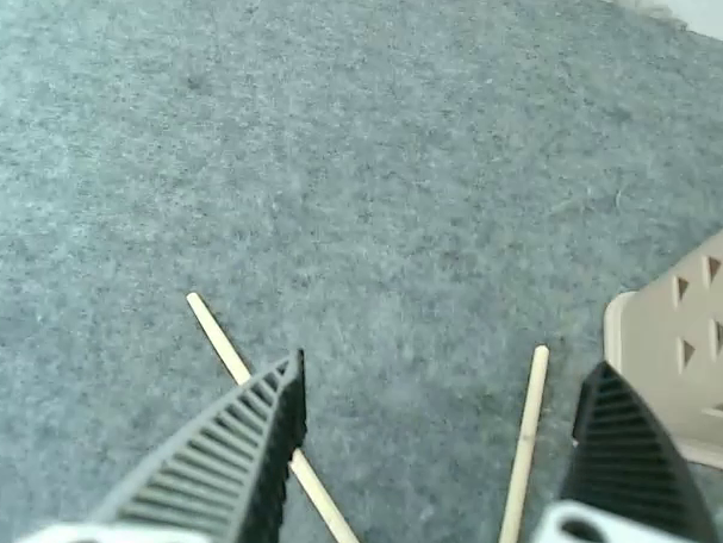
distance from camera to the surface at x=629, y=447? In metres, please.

0.093m

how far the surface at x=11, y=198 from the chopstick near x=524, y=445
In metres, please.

0.226m

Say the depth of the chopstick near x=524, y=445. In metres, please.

0.200m

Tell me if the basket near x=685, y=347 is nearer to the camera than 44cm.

yes

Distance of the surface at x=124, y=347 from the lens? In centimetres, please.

19.9cm

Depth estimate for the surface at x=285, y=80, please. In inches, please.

10.8in

